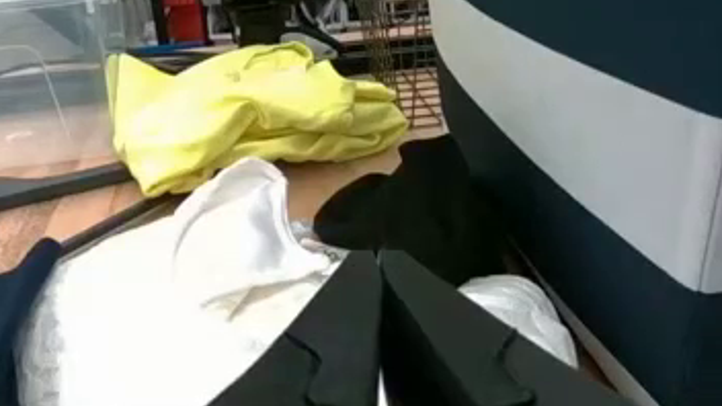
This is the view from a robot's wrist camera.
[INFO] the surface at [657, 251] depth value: 10.5 inches
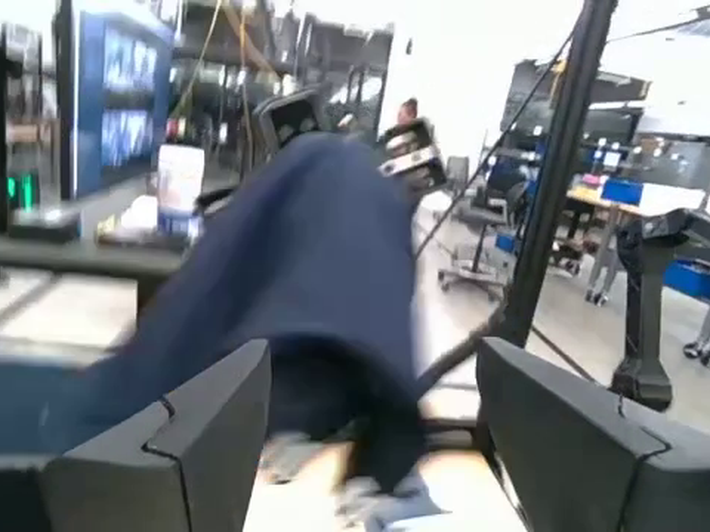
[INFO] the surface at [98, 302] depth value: 115.3 inches
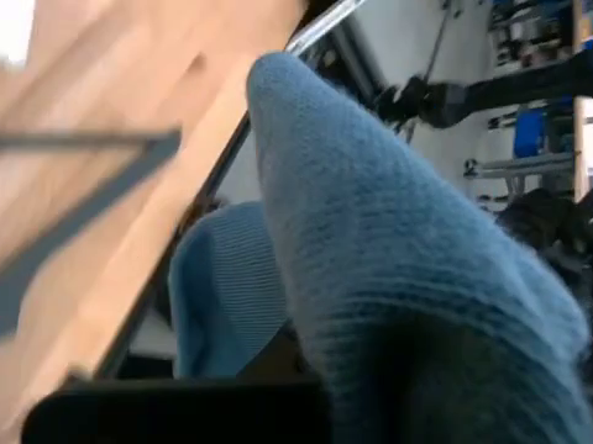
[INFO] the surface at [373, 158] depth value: 3.1 inches
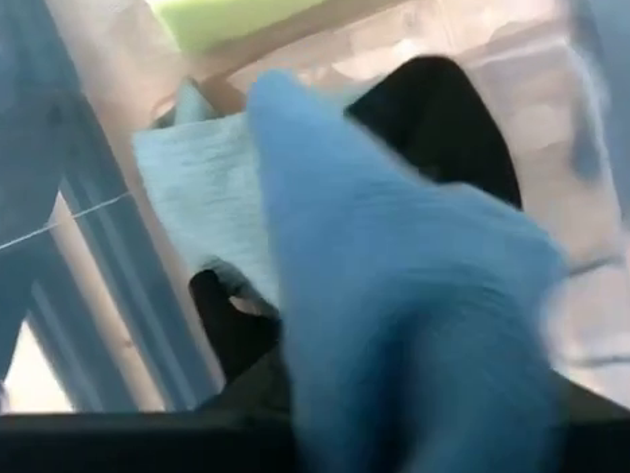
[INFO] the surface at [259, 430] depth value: 1.6 inches
